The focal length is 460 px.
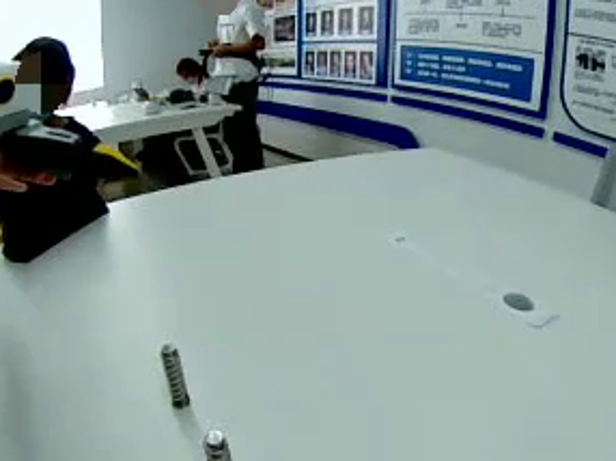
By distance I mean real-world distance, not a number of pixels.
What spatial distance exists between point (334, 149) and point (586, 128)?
2212mm

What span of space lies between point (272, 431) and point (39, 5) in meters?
4.947

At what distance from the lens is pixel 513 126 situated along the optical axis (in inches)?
90.09

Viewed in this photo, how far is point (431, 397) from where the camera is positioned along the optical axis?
1.171 feet

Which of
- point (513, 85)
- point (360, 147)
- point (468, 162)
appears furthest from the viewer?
point (360, 147)

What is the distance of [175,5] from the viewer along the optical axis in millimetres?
4374

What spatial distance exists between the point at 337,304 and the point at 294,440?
20.3cm

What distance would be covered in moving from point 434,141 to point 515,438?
2.712m

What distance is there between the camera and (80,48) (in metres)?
4.014

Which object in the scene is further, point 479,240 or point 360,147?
point 360,147

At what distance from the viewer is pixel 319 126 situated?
3913mm

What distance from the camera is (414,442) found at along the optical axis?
310mm

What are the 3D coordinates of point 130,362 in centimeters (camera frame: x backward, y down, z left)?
(-40.3, 12.2, 17.4)

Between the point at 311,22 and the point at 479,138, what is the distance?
6.456 feet

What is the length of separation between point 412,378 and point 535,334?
0.542ft

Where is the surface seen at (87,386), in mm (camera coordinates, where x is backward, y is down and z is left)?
(-369, 136, 208)

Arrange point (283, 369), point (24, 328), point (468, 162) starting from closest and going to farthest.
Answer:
1. point (283, 369)
2. point (24, 328)
3. point (468, 162)

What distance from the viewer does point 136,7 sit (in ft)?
13.696

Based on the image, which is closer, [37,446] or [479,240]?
[37,446]

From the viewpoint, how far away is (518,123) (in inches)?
88.98

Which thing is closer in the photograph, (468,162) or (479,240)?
(479,240)

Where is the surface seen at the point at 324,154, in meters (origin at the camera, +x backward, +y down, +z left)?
(-3.965, -0.676, -0.137)

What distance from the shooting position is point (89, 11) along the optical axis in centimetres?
392.8
